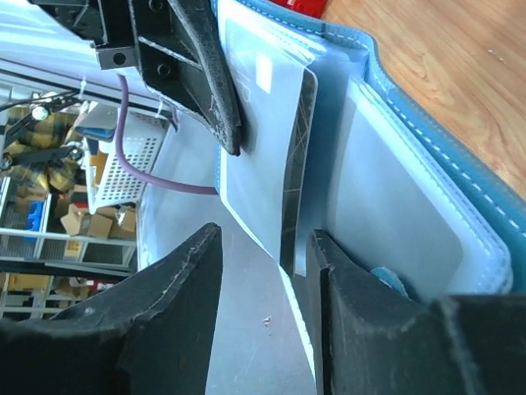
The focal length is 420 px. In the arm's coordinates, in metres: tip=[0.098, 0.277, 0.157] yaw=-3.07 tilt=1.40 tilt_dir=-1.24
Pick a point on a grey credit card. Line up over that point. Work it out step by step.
Grey credit card: at (266, 136)
Going straight down, the gripper lands at: (285, 236)
Offset right in the image ≈ 0.014 m (measured parallel to the ground, though from here the point appears left of the landing spot)
Offset up in the image ≈ 0.030 m
Image right, in the arm's axes = (cos(yaw), sin(yaw)) = (cos(-3.07), sin(-3.07)) = (-0.997, -0.072)
Image up, in the arm's axes = (-sin(yaw), cos(yaw)) = (0.072, -0.997)
Move = offset right × image right + offset up × image up = 0.014 × (-0.997, -0.072) + 0.030 × (0.072, -0.997) = (-0.012, -0.031) m
New position = tip + move = (0.098, 0.277) + (-0.012, -0.031) = (0.086, 0.246) m
Length of the move = √((-0.012)² + (-0.031)²) = 0.033 m
Lined up before moving (within 0.02 m)? 0.033 ≥ 0.02, so no
